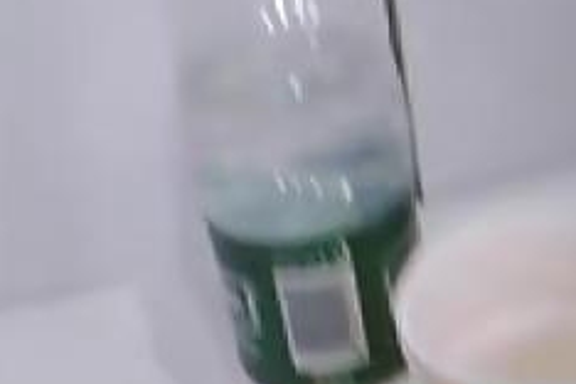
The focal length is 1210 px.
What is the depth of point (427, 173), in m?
0.456
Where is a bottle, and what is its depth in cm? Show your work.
Pixel: (291, 94)
Endpoints: (184, 104), (399, 78)
Size in pixels = sqrt((399 - 184)^2 + (104 - 78)^2) = 217 px
Physical size ≈ 5.6 cm
Distance from the camera = focal length * physical size / size in pixels = 1210 * 5.6 / 217 = 31.2 cm
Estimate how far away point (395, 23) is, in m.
0.424
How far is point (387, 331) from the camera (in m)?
0.323
